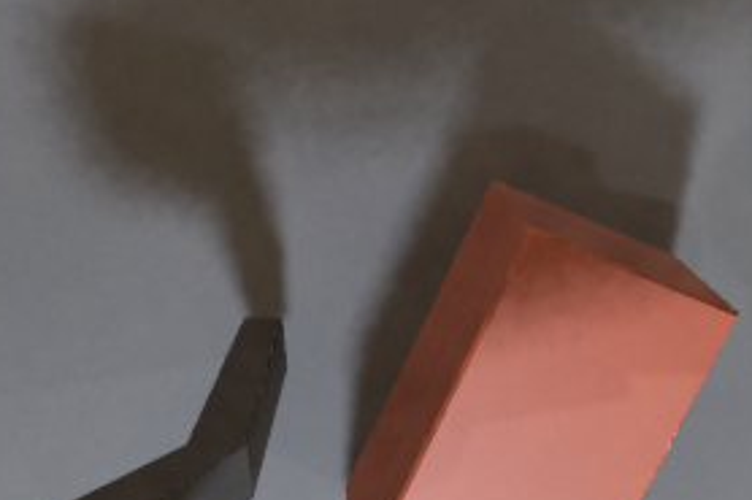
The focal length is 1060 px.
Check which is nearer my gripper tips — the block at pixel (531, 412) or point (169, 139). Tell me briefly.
The nearer one: the block at pixel (531, 412).
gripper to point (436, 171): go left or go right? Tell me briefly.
Looks like left.
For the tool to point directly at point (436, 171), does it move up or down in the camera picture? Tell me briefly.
Up from the camera's view.
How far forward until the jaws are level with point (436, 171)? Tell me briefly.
About 19mm, forward only.
